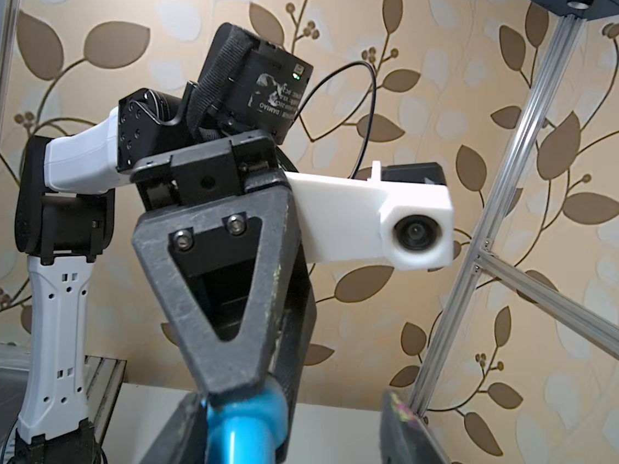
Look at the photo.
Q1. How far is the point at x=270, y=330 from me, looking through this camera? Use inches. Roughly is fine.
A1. About 5 in.

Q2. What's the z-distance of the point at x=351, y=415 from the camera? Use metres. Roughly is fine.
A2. About 0.90 m.

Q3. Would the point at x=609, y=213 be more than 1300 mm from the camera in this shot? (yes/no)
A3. No.

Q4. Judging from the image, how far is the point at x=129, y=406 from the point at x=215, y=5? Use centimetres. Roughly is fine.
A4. About 73 cm.

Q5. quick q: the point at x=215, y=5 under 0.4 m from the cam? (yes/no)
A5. No.

